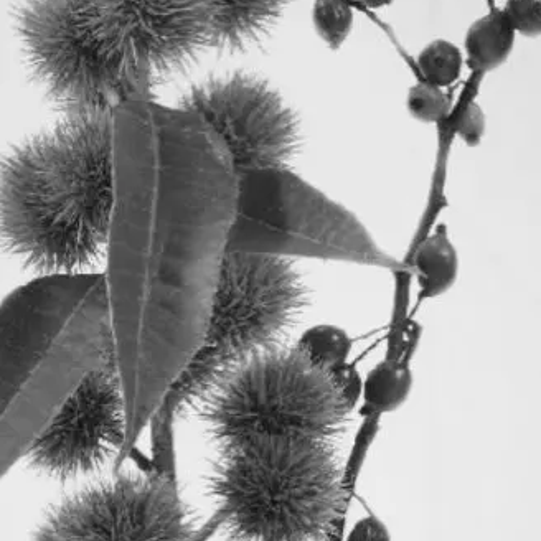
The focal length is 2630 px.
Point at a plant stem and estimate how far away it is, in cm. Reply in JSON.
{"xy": [451, 126], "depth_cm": 95.7}
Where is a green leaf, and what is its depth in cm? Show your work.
Pixel: (164, 248)
Opposite edges: (117, 465), (174, 112)
Apparent size = sqrt((174 - 117)^2 + (465 - 112)^2) = 358 px
True size: about 10.8 cm
Depth = focal length * true size / apparent size = 2630 * 10.8 / 358 = 79.3 cm
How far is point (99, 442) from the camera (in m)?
0.895
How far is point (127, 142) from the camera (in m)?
0.821
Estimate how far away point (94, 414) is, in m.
0.890
